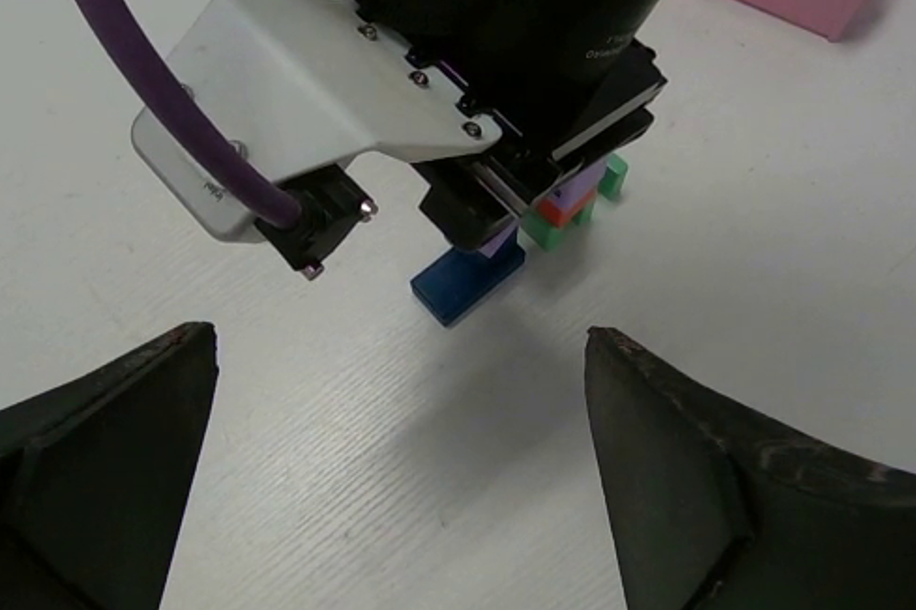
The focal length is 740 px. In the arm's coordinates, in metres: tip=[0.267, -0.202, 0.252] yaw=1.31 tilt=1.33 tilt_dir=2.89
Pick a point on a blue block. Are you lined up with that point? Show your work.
Blue block: at (467, 279)
Where the gripper would land, going straight down: (436, 503)
Offset right in the picture ≈ 0.017 m
Offset up in the picture ≈ 0.114 m
Picture right, in the arm's axes = (cos(yaw), sin(yaw)) = (cos(1.31), sin(1.31)) = (0.258, 0.966)
Picture up, in the arm's axes = (-sin(yaw), cos(yaw)) = (-0.966, 0.258)
Move = offset right * picture right + offset up * picture up = 0.017 * (0.258, 0.966) + 0.114 * (-0.966, 0.258) = (-0.106, 0.046) m
New position = tip + move = (0.267, -0.202) + (-0.106, 0.046) = (0.161, -0.156) m
Distance to move = sqrt((-0.106)^2 + 0.046^2) = 0.116 m
Lined up (within 0.02 m)? 0.116 >= 0.02, so no
